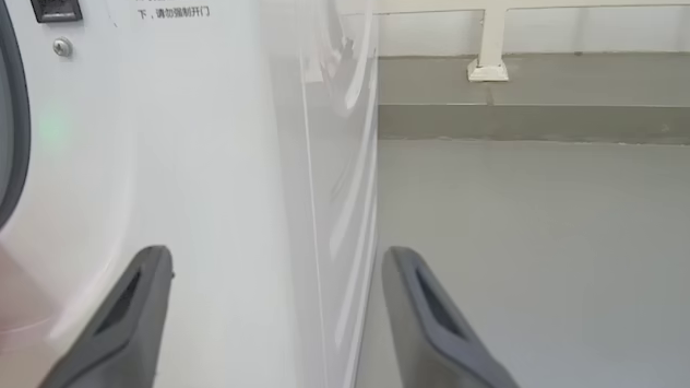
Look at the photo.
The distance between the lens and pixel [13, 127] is twenty-six centimetres.
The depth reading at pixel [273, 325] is twenty-eight centimetres.
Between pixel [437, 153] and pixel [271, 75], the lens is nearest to pixel [271, 75].
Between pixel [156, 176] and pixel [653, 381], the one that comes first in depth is pixel [156, 176].
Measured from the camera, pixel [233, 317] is twenty-eight centimetres away.
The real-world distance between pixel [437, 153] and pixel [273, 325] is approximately eighty-three centimetres.
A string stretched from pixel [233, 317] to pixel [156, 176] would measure nine centimetres.
